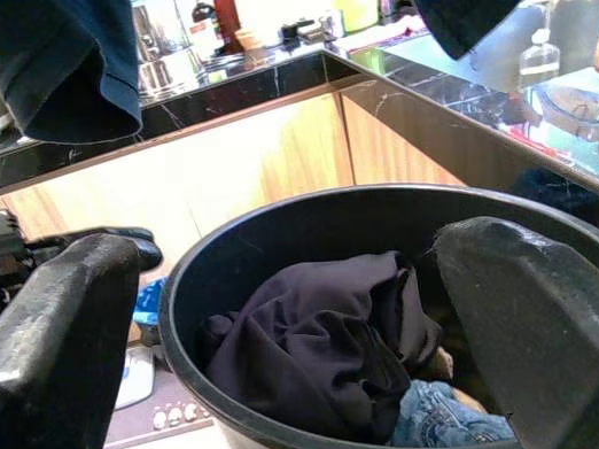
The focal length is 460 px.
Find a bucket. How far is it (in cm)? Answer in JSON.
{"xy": [230, 253], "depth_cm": 41.7}
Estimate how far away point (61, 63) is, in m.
0.358
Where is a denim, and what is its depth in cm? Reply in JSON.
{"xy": [434, 419], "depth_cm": 32.9}
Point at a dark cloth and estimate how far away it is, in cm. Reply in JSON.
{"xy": [321, 353], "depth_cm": 32.7}
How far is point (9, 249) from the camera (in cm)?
23.1
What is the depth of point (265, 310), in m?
0.369
